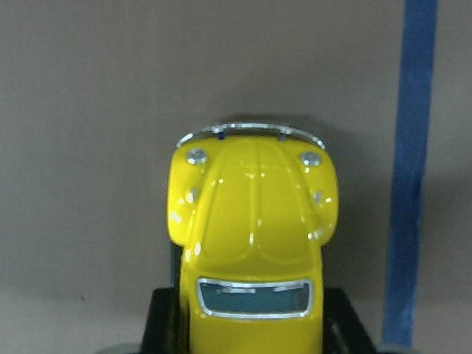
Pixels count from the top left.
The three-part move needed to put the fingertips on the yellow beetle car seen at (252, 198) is 0 centimeters to the right, 4 centimeters up and 1 centimeter back.
